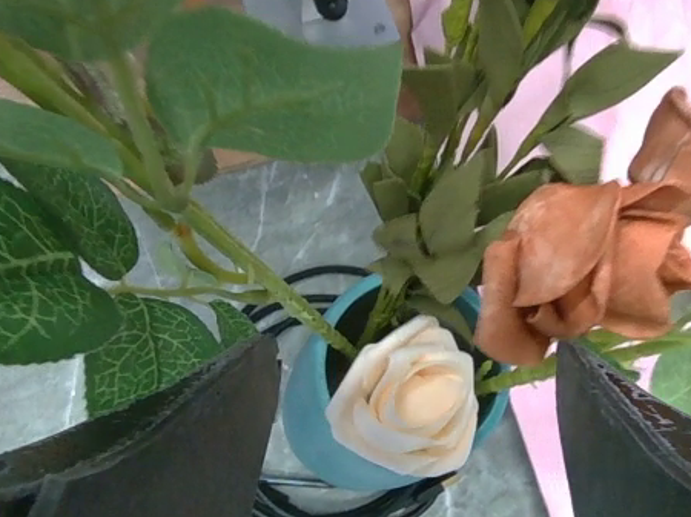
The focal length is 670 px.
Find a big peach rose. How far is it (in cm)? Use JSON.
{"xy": [590, 263], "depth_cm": 13.4}
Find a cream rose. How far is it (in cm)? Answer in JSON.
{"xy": [401, 410], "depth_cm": 20.2}
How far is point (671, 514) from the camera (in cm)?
7.3
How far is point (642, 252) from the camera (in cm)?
13.4
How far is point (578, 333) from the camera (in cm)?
14.1
